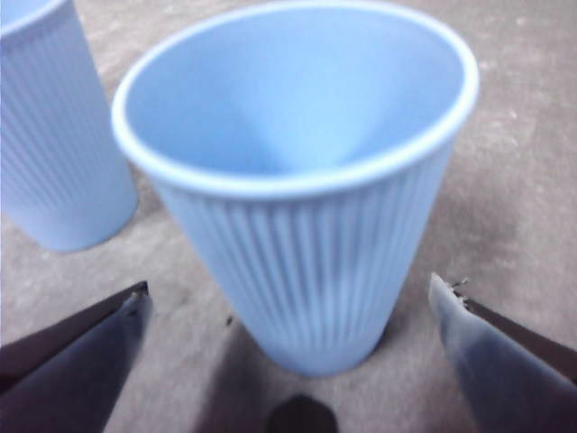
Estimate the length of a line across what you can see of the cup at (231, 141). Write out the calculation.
True size ≈ 7.9 cm
Edge pixels: (115, 95), (427, 219)
Size in pixels = √((427 - 115)² + (219 - 95)²) = 336 px
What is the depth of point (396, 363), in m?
0.152
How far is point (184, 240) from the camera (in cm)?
20.5
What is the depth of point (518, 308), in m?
0.162
